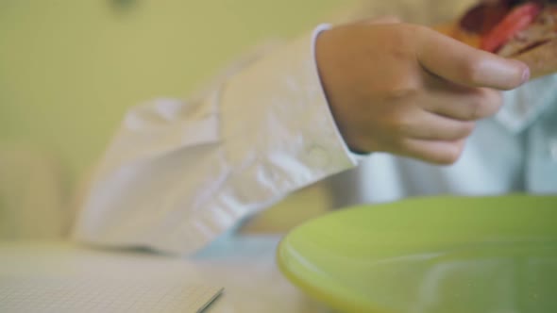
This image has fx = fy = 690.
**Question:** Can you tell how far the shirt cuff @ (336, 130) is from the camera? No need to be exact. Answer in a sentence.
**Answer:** The distance between the lens and the shirt cuff @ (336, 130) is 39 cm.

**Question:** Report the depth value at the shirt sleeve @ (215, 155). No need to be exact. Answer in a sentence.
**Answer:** Looking through the camera, the shirt sleeve @ (215, 155) is about 43 cm away.

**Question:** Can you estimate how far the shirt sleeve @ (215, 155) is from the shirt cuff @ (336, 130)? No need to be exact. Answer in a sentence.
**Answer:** The Euclidean distance from the shirt cuff @ (336, 130) to the shirt sleeve @ (215, 155) measures 8 cm.

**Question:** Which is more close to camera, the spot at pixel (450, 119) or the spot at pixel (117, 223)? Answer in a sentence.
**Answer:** Of the spot at pixel (450, 119) and the spot at pixel (117, 223), nearest the camera position is the spot at pixel (450, 119).

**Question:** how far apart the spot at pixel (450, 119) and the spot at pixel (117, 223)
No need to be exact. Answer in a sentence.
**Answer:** The actual distance between the spot at pixel (450, 119) and the spot at pixel (117, 223) is close to 22 cm.

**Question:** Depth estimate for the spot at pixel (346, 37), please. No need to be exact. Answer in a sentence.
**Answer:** Relative to the camera, the spot at pixel (346, 37) sits at a depth of 39 cm.

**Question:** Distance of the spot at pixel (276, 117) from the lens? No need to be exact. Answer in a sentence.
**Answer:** The distance between the lens and the spot at pixel (276, 117) is 41 cm.

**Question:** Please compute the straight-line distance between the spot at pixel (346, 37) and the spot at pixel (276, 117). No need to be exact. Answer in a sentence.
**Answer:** The segment joining the spot at pixel (346, 37) and the spot at pixel (276, 117) has a length of 6 cm.

